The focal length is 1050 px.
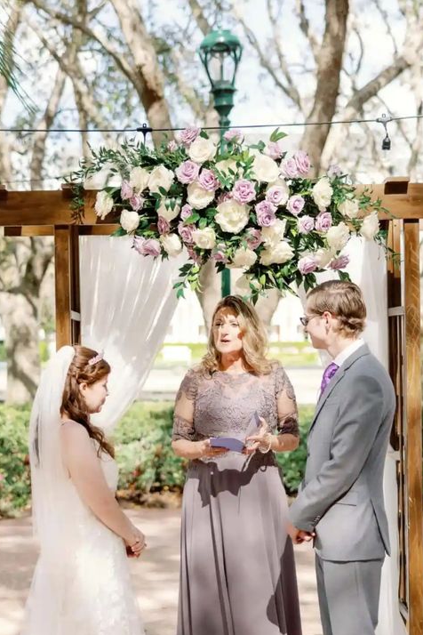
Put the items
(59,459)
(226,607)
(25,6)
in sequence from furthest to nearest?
(25,6)
(226,607)
(59,459)

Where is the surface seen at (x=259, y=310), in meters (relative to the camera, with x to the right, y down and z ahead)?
(0.53, -0.07, 11.54)

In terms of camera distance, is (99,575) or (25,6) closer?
(99,575)

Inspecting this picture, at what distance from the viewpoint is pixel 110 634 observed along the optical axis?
165 inches

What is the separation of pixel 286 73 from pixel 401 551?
12080mm

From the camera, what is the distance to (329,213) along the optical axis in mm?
4693

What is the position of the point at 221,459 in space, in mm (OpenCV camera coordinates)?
(47, 658, 4840)

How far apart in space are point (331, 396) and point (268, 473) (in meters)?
0.90

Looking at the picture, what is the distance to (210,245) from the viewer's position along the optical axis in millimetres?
4715

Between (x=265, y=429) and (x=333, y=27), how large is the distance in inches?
287

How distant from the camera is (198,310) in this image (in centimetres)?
5303

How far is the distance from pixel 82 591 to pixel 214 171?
1.93 meters

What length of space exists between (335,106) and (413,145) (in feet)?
17.4

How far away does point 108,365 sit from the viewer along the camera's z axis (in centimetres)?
409

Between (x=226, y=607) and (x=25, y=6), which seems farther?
(x=25, y=6)

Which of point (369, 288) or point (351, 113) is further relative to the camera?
point (351, 113)

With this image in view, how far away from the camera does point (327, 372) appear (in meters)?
4.38

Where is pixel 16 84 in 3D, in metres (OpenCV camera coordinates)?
(-1.10, -1.32, 5.94)

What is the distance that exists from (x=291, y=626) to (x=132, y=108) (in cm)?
1223

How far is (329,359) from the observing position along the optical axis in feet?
16.5

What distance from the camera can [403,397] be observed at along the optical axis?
5.05 m

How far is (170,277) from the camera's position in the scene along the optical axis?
219 inches

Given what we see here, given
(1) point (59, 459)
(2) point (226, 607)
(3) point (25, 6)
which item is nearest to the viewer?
(1) point (59, 459)
